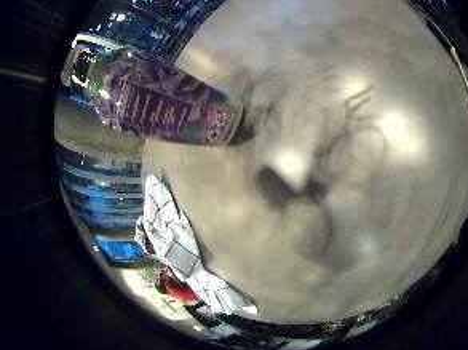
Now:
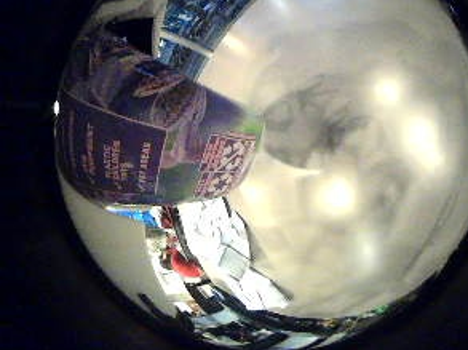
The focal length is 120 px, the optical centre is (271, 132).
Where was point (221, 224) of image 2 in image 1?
[172, 224]
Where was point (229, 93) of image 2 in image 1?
hidden
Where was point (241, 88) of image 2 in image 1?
hidden
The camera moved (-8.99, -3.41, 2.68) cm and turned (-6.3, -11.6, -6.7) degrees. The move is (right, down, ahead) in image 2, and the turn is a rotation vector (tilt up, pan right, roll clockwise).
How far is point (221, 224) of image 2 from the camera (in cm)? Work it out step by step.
In image 1: (172, 224)
Lens distortion: too large to triangulate
Depth by eye ≈ 20.4 cm
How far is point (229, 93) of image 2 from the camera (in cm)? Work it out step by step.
In image 1: hidden, so can't triangulate
Depth by eye ≈ 27.4 cm
